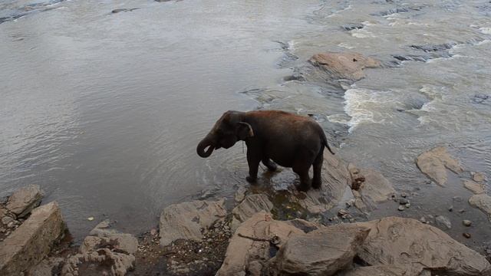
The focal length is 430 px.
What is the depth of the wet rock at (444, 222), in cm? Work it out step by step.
Endpoints: (436, 216), (451, 227)
Real span ≈ 27.8 cm
Span in the image = √((451 − 436)² + (227 − 216)²) = 19 px
Depth = focal length × real span ÷ span in the image = 430 × 27.8 ÷ 19 = 629.2 cm
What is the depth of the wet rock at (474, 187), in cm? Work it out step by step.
Endpoints: (463, 183), (485, 191)
Real span ≈ 39.0 cm
Span in the image = √((485 − 463)² + (191 − 183)²) = 23 px
Depth = focal length × real span ÷ span in the image = 430 × 39.0 ÷ 23 = 729.1 cm
